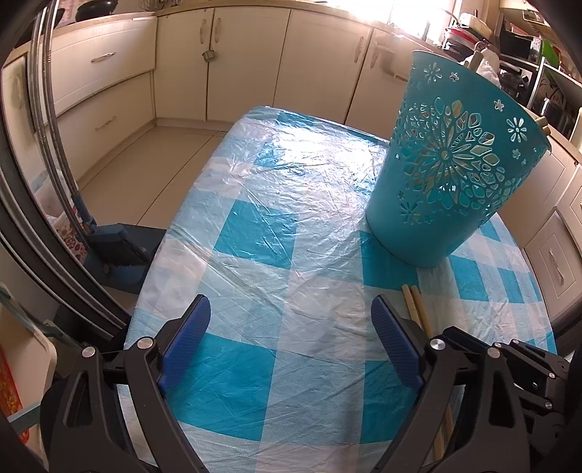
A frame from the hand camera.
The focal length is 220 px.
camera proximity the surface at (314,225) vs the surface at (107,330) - The surface at (314,225)
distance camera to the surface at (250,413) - 8.8 centimeters
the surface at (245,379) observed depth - 10.1 centimeters
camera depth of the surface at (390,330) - 9.2 centimeters
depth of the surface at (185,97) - 96.2 centimeters
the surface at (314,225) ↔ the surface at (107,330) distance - 42.2 centimeters
